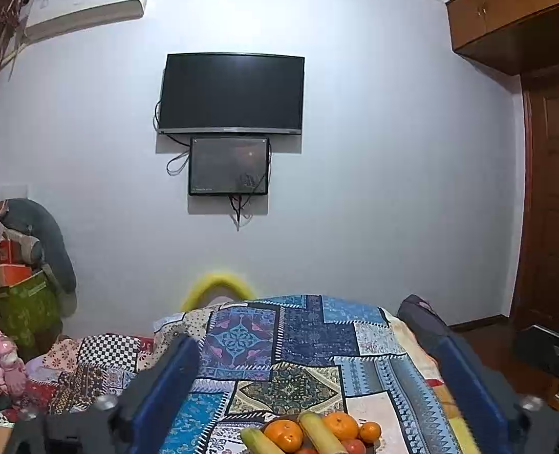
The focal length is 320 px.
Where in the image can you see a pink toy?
[9,370]

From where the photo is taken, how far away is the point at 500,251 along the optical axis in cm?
192.7

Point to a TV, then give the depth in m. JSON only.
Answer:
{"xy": [232, 94], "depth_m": 1.471}

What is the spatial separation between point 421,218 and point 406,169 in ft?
1.042

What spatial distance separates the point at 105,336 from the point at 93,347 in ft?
0.218

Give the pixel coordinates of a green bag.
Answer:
(12, 299)

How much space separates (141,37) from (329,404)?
1885 millimetres

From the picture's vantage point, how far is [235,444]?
1.395 ft

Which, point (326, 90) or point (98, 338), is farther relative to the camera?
point (326, 90)

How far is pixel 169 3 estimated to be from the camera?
1408 mm

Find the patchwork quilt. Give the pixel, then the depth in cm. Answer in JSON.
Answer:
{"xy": [299, 350], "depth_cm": 73.5}

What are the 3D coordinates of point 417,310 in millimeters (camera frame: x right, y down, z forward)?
(817, 493, 1699)

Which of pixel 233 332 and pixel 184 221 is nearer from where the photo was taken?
pixel 233 332

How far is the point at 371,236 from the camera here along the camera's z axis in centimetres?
174.3

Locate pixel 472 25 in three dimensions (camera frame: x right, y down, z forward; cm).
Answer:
(116.3, -133.4, 143.3)

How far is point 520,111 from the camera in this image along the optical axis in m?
1.769

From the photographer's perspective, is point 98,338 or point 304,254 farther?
point 304,254

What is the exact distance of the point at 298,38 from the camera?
1548 mm

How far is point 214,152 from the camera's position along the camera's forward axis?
1.486 meters

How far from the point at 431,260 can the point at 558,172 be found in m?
1.143

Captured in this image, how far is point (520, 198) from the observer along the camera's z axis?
6.077 ft
